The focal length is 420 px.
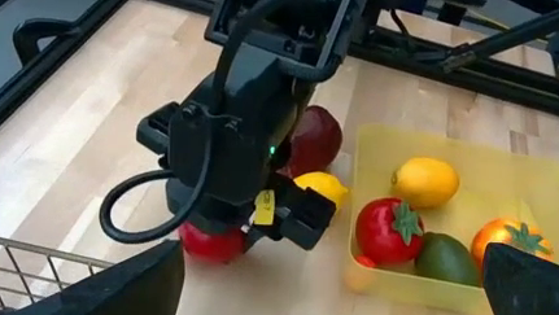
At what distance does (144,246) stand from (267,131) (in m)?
0.25

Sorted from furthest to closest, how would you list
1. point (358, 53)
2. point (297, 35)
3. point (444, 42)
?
1. point (444, 42)
2. point (358, 53)
3. point (297, 35)

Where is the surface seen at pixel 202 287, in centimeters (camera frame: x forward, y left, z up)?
(40.1, 7.4, -12.6)

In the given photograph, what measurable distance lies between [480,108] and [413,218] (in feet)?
1.05

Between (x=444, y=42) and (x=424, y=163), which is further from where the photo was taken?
(x=444, y=42)

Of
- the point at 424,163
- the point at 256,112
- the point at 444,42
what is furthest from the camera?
the point at 444,42

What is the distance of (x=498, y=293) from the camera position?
0.10 m

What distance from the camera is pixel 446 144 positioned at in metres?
0.48

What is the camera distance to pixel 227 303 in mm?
393

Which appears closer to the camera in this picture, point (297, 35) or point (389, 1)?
point (297, 35)

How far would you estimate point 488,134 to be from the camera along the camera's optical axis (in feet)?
1.95

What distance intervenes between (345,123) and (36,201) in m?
0.38

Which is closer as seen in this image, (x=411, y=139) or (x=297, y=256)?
(x=297, y=256)

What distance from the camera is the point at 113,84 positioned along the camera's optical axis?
56.9 centimetres

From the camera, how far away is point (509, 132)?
1.974 feet

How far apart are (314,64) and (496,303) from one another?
7.19 inches

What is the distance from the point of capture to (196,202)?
0.786 feet

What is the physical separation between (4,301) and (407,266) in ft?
1.26

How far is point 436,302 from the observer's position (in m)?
0.40

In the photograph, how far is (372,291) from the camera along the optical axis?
1.309ft

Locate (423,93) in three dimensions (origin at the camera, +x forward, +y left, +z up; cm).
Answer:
(63.4, -21.9, 9.6)

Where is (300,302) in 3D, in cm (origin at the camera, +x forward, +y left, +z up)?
(40.0, -2.1, -14.2)

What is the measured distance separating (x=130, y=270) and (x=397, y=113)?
558 millimetres
